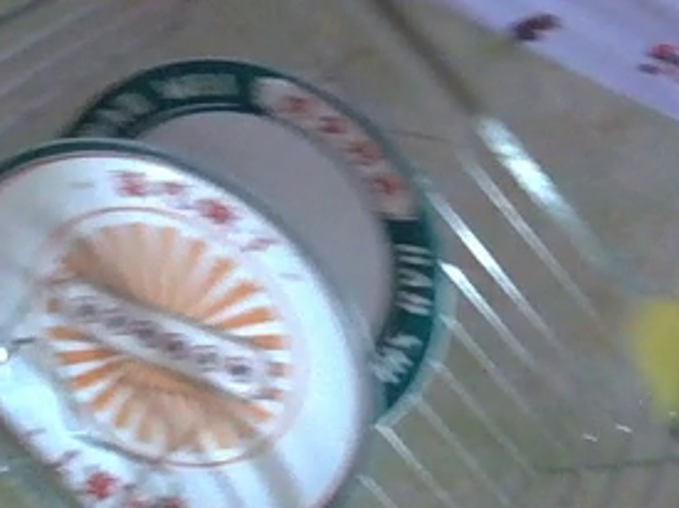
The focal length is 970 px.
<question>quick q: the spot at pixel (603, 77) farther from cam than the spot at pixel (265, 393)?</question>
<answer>yes</answer>
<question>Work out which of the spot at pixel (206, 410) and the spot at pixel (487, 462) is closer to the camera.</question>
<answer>the spot at pixel (206, 410)</answer>
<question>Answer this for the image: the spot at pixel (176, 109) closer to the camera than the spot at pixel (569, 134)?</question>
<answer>yes</answer>
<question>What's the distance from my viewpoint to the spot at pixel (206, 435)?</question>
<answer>roughly 384 millimetres</answer>
